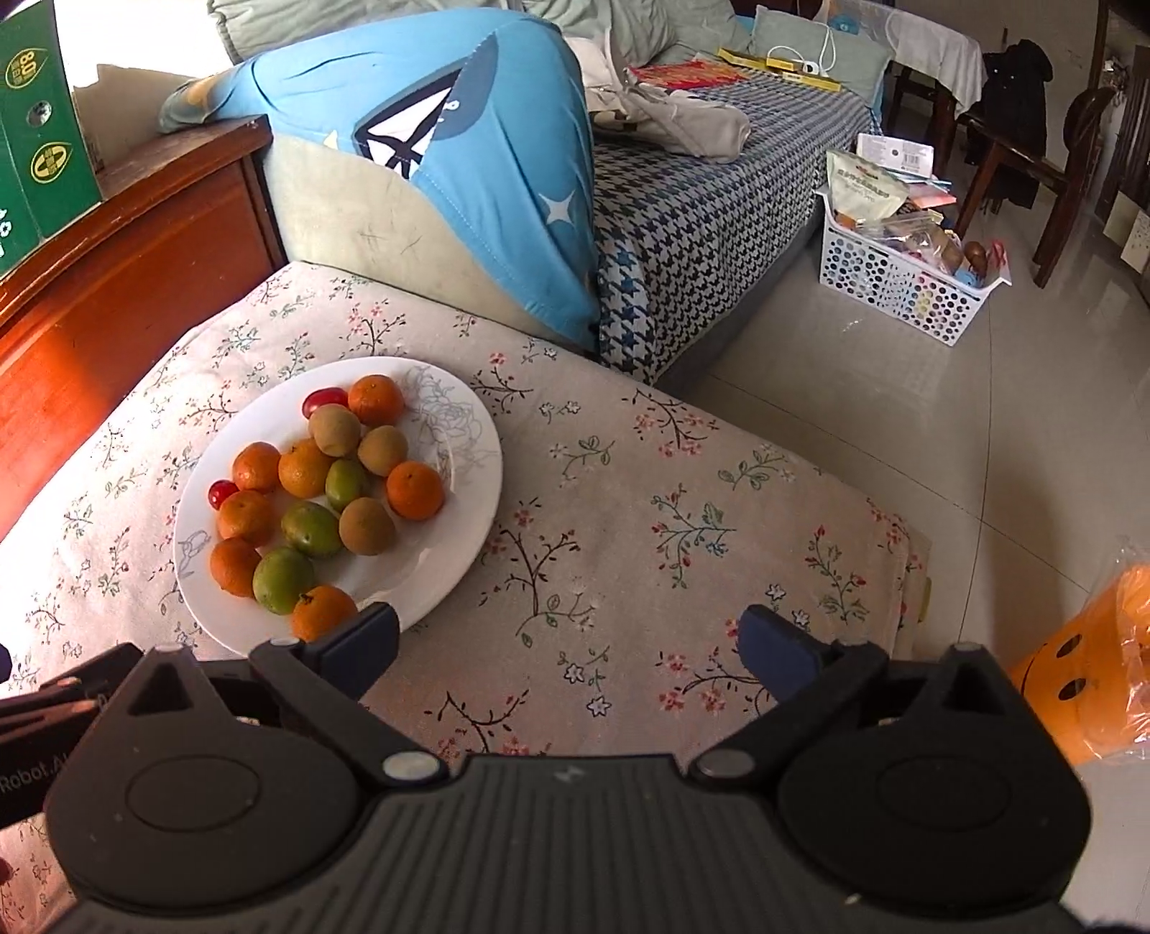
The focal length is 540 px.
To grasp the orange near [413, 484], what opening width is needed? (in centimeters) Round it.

3 cm

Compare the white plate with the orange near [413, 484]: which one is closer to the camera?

The orange

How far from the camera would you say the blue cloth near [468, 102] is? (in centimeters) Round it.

24 cm

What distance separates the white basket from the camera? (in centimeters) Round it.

88 cm

